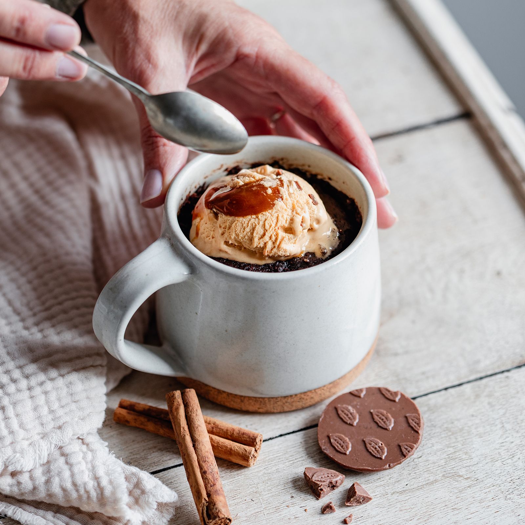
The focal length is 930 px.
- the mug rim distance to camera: 13.7 inches.
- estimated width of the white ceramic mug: 4.5 inches.
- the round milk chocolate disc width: 1.7 inches.
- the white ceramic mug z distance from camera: 14.0 inches.
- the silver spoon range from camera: 14.0 inches.
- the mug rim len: 3.3 inches.
